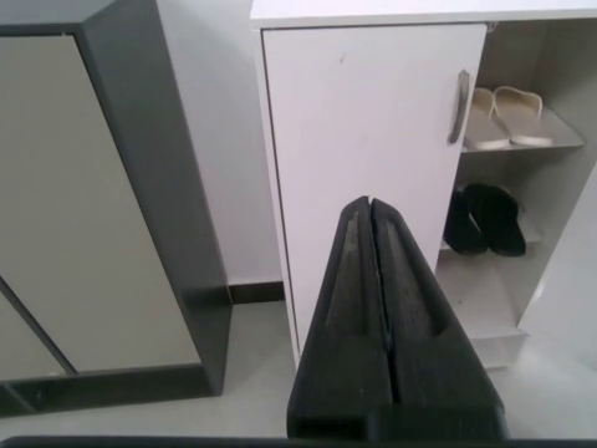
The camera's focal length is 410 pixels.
> I need to know: is point [289, 274] nearer the camera than point [440, 161] is?
[a] Yes [b] No
b
> I need to know: is point [460, 263] nearer the camera than point [77, 154] is?
[a] No [b] Yes
a
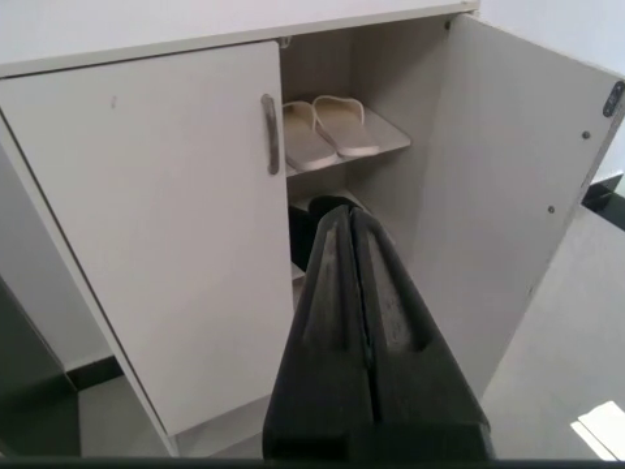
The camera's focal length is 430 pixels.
> I need to know: is point [11, 314] nearer the camera than point [617, 110] is?
[a] Yes [b] No
b
> I need to know: is point [244, 24] nearer the camera than point [13, 355] is?
[a] Yes [b] No
a
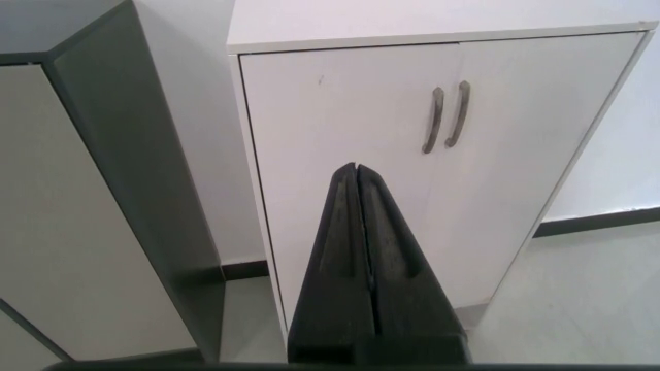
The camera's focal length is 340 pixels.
> I need to know: is point [165, 192] nearer the camera than point [259, 288] is?
[a] No [b] Yes
b
> I need to know: is point [481, 234] nearer the camera than point [548, 146] is?
[a] No [b] Yes
a
